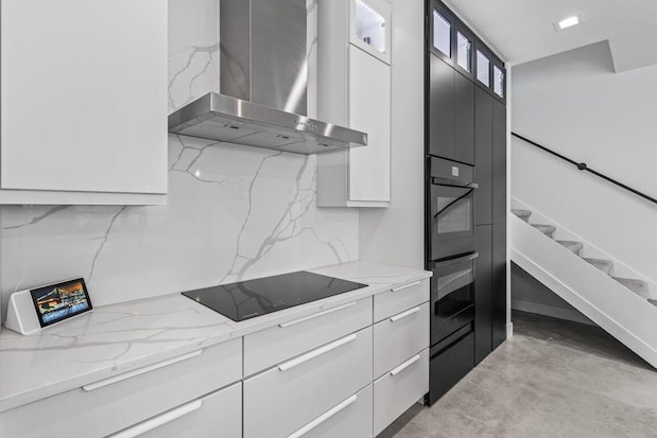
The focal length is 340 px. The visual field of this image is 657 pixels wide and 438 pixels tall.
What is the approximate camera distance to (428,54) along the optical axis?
82.9 inches

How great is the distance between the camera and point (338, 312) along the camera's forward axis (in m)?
1.52

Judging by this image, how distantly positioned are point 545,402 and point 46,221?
115 inches

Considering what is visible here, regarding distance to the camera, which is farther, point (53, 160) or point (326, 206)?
point (326, 206)

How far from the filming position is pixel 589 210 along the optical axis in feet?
12.5

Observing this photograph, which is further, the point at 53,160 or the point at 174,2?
the point at 174,2

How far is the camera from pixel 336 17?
2.10 metres

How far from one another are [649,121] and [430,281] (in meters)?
3.24

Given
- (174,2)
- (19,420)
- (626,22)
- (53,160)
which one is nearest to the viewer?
(19,420)

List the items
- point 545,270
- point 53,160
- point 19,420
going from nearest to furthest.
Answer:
1. point 19,420
2. point 53,160
3. point 545,270

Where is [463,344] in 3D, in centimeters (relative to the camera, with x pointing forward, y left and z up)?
(250, -99, -92)

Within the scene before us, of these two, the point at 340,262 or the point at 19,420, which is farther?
the point at 340,262

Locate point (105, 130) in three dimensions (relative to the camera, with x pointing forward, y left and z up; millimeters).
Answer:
(1096, 724, 286)

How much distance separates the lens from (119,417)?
915 mm

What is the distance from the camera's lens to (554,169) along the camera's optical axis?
4.05 m

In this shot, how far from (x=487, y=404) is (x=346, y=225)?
58.4 inches

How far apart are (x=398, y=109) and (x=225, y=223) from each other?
1356mm

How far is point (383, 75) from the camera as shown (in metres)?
2.24

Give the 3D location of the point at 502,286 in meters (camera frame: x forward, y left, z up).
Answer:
(3.20, -1.64, -0.64)

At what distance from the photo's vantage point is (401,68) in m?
2.25

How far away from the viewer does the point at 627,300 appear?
9.54 ft

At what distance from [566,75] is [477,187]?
2.53 meters

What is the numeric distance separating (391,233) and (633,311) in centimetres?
230
